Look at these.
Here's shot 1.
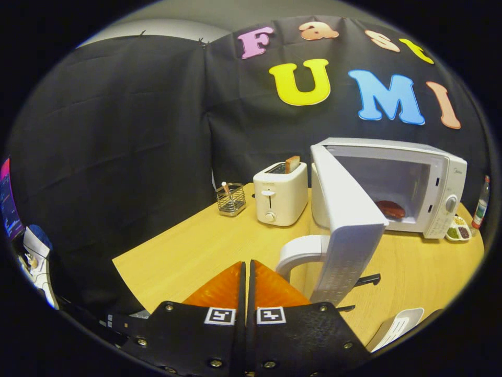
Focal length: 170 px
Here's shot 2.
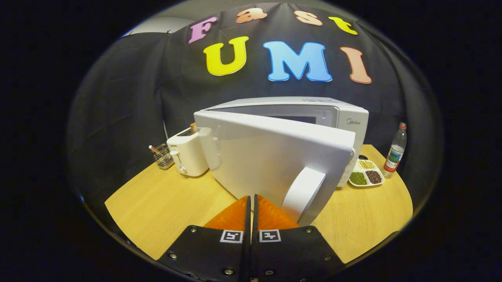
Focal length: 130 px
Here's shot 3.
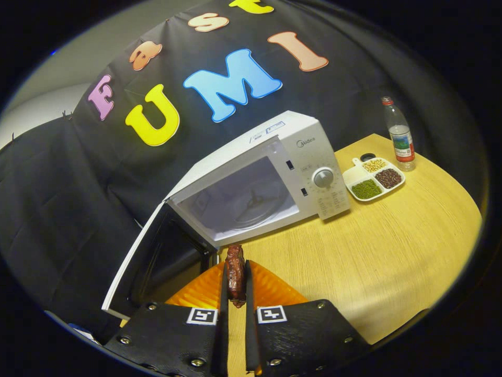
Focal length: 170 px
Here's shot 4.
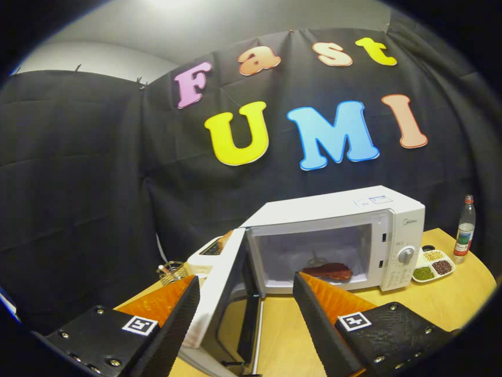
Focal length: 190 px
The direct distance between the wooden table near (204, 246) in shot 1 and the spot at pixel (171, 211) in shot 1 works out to 50.4 cm.
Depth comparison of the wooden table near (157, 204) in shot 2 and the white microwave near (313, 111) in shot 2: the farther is the wooden table.
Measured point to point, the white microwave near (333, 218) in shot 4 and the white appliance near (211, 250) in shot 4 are 31.6 cm apart.
